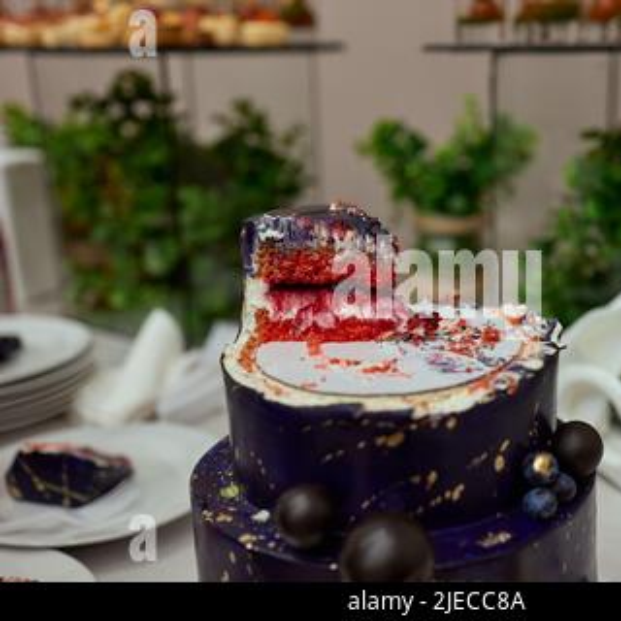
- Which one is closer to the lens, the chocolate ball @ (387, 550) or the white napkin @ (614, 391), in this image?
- the chocolate ball
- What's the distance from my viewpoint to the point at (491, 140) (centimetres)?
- ~142.6 centimetres
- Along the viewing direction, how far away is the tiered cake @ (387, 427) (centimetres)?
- ~76.1 centimetres
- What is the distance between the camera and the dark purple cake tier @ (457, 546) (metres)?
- ~0.775 metres
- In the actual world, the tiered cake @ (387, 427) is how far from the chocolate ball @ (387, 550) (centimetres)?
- ~7.0 centimetres
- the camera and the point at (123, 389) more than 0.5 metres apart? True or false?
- true
